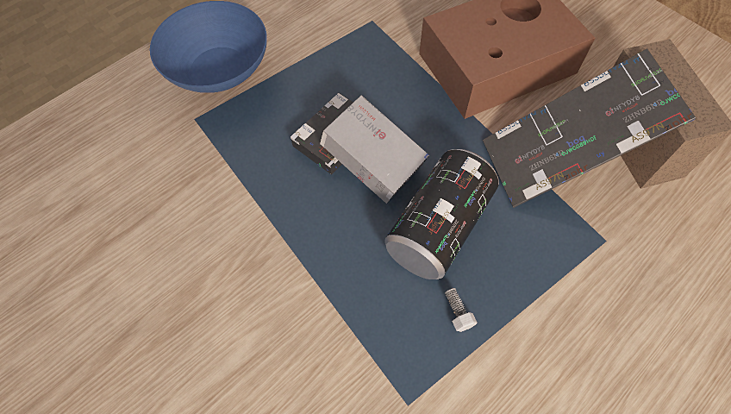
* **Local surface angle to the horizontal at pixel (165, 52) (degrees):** 56
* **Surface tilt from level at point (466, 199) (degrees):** 30
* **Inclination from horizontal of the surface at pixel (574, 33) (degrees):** 0
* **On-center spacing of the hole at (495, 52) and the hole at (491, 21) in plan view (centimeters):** 4.9
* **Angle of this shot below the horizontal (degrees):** 62
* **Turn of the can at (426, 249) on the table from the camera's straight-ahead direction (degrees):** 34
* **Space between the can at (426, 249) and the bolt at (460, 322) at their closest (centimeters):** 1.4
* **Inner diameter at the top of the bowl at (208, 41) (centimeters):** 13.3
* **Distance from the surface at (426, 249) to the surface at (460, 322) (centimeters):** 7.8
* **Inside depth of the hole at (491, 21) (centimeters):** 0.5
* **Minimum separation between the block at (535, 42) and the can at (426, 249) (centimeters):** 8.0
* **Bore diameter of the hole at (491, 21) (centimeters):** 1.3
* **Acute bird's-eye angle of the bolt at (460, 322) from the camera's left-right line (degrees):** 69
